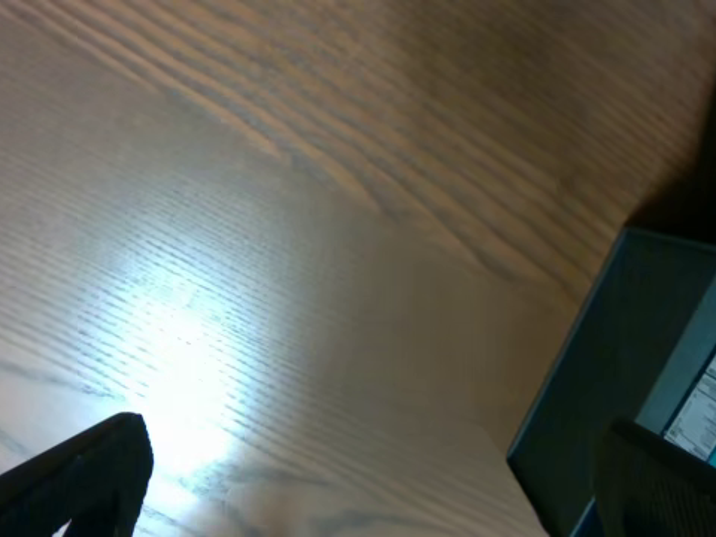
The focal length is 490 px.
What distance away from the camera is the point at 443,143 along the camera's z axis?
286 millimetres

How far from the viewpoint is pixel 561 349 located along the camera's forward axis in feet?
1.063

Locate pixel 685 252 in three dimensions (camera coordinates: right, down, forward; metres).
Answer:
(0.175, -0.008, 0.254)

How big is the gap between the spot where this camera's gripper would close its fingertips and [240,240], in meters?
0.214

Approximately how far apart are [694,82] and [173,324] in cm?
35.1

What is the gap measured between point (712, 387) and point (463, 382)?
0.167 meters

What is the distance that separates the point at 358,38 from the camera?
0.269 meters

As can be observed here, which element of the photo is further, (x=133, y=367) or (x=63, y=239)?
(x=133, y=367)

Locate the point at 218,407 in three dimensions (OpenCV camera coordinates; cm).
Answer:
(-9.1, 9.1, 31.6)

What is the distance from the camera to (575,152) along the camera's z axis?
0.962 feet

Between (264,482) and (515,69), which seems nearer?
(515,69)

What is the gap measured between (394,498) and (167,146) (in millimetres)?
277

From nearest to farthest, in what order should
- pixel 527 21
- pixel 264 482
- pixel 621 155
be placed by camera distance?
pixel 527 21
pixel 621 155
pixel 264 482

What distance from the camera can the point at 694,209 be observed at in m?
0.308

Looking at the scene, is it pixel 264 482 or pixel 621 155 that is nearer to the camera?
pixel 621 155

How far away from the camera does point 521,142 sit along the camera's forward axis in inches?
11.39

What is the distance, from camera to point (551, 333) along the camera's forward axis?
321 millimetres

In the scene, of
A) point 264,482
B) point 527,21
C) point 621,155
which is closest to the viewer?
point 527,21

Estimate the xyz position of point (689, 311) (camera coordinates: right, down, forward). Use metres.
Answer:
(0.166, 0.021, 0.238)

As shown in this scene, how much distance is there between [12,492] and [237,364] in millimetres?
250

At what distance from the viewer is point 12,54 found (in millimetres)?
258

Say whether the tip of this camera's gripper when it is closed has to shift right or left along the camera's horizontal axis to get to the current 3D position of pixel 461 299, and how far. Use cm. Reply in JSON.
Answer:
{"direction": "right", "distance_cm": 6.6}

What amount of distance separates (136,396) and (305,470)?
0.399 feet

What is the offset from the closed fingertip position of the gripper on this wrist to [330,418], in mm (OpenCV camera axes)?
(-19, 66, 229)

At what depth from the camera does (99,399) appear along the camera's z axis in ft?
1.011

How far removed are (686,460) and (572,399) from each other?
24.5cm

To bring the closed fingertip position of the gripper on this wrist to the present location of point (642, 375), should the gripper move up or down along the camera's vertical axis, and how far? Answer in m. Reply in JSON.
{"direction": "down", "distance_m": 0.022}
